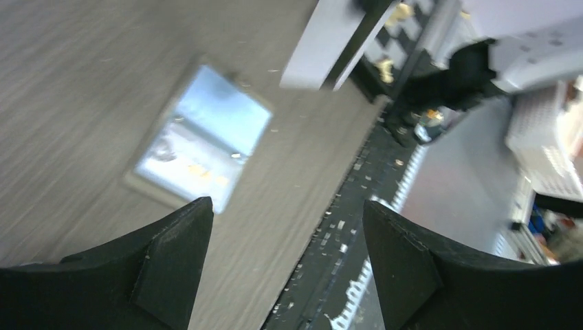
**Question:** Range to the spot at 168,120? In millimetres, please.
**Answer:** 304

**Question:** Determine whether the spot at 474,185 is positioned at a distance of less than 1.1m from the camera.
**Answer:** yes

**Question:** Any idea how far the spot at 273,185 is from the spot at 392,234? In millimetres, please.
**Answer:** 274

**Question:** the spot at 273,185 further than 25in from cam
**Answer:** no

